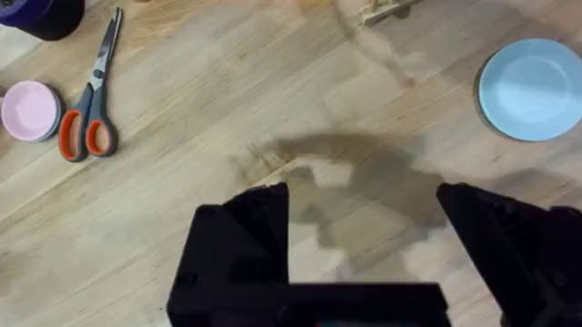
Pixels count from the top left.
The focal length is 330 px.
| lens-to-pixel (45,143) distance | 0.450 meters |
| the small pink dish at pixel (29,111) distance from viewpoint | 0.441 meters |
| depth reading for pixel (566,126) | 0.363 meters |
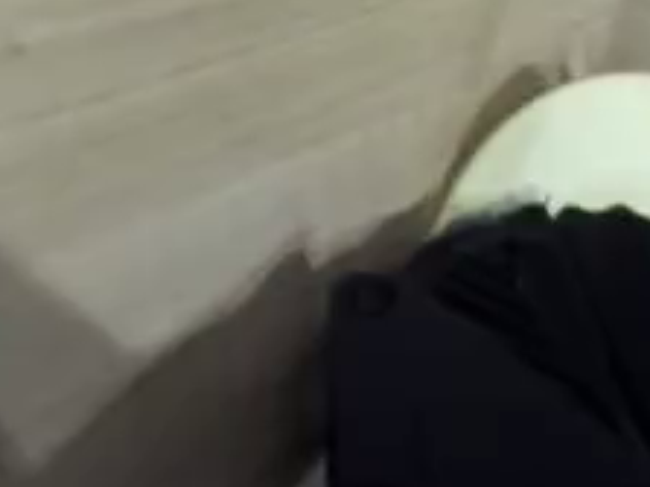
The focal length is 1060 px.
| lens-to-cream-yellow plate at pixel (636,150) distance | 0.204 meters |
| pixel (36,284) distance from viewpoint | 0.120 meters |
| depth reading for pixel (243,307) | 0.154 meters |
